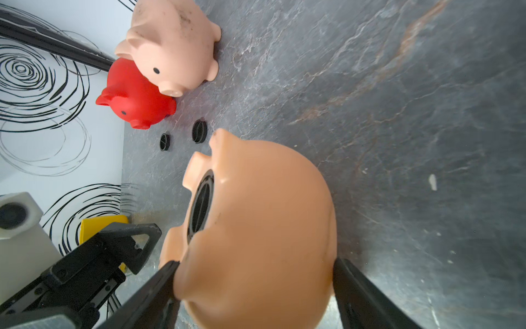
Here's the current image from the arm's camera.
**Robot self-check: advance 100 millimetres in gripper direction; still short of the red piggy bank? (yes/no)**
yes

**Sideways adjustment for the pink pig in mm? Reply in plain English.**
Probably 104 millimetres to the left.

**Moving forward 300 millimetres along where it's aimed, does the hand stay short of the pink pig? (yes/no)**
no

**Looking at the wrist camera feed, what's the up/down separation between the pink pig and the gripper's pointing line in mm? Reply in plain English.**
Jog 116 millimetres up.

